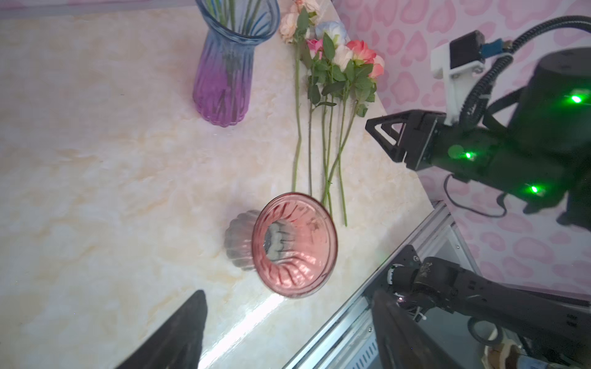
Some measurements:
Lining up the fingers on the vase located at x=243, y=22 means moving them 5.5 centimeters to the left and 14.5 centimeters up.
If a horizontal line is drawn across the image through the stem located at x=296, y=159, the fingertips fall below it.
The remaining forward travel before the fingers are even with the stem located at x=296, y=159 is 39.3 centimeters.
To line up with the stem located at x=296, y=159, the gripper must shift right.
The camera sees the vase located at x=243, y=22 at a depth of 27.7 centimeters.
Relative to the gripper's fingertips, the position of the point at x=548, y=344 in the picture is lower.
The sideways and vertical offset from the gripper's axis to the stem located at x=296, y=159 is 2.6 centimeters to the right and 8.0 centimeters down.
